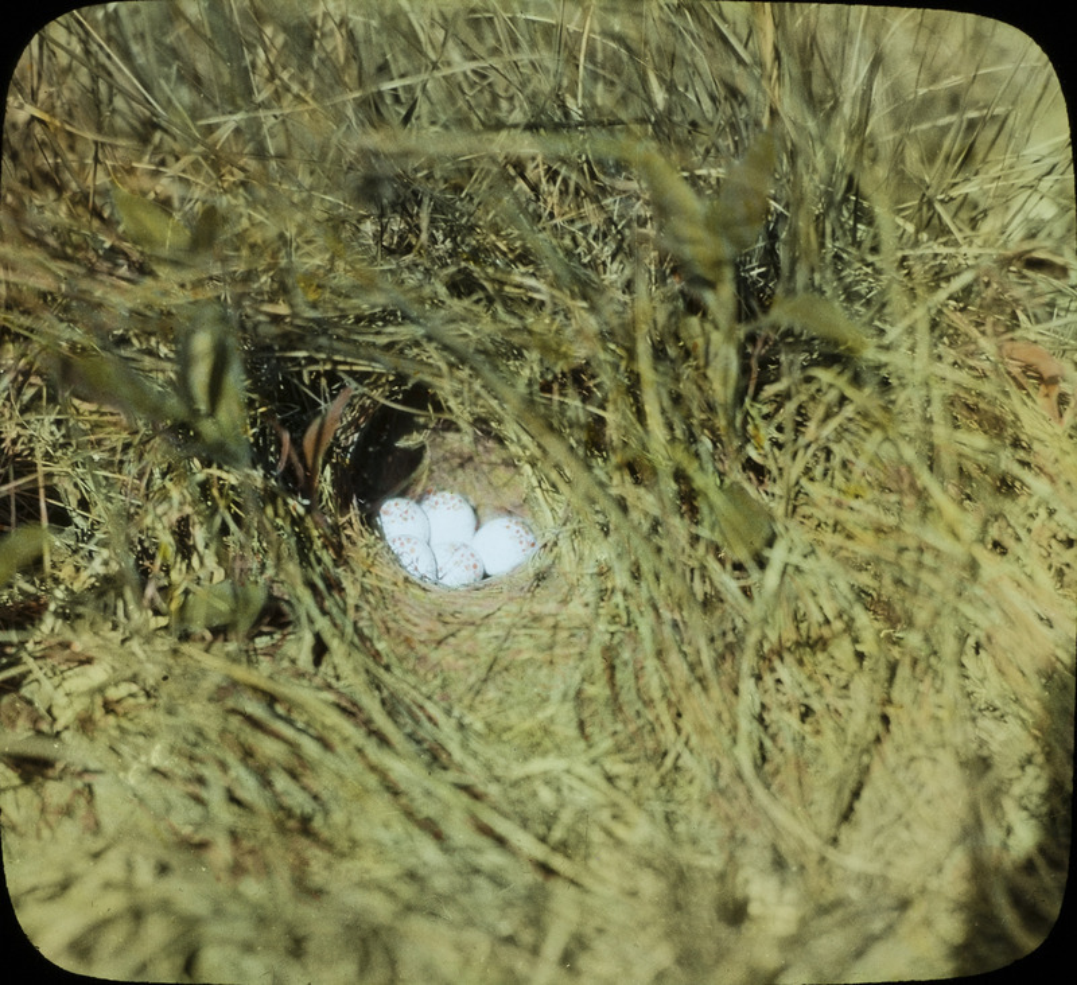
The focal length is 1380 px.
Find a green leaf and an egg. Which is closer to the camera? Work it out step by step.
Green leaf: at (214, 382), depth: about 38.5 cm
Egg: at (504, 544), depth: about 45.8 cm
Comparison: 38.5 < 45.8
Closer to the camera: green leaf
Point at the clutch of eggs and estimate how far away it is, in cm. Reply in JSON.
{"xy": [453, 540], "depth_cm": 46.0}
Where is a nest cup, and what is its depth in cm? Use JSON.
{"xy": [430, 462], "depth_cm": 47.8}
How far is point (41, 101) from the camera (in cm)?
37.2
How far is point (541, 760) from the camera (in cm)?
39.6
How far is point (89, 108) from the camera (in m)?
0.375
